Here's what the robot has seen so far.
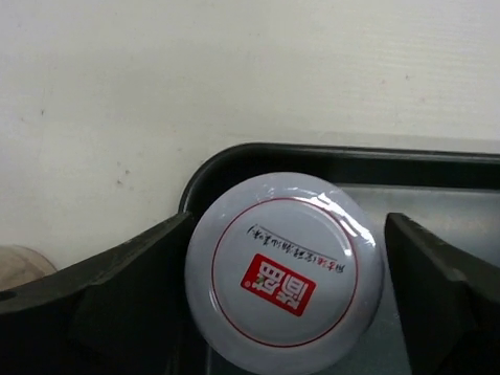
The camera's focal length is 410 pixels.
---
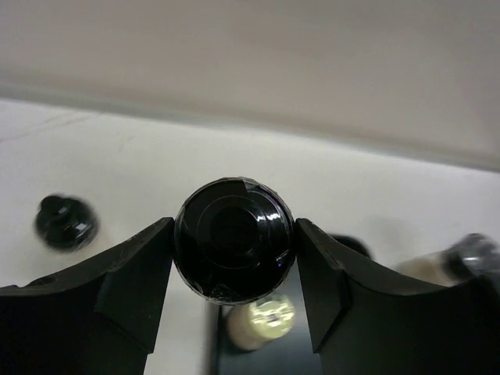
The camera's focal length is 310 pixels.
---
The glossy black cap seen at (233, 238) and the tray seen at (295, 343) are 33.9 cm apart.
